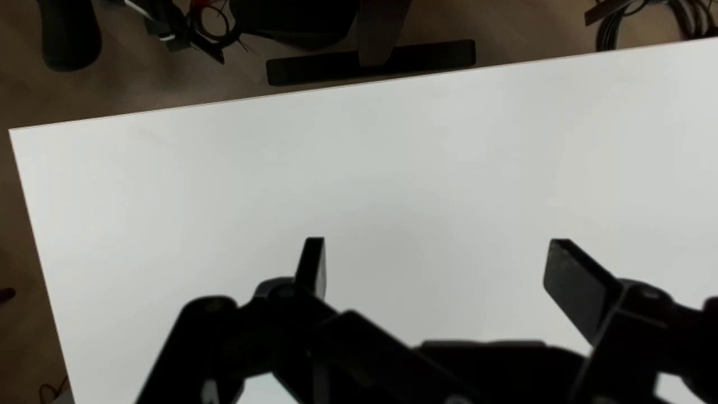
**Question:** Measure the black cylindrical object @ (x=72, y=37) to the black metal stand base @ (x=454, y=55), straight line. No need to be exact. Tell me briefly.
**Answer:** They're about 95 cm apart.

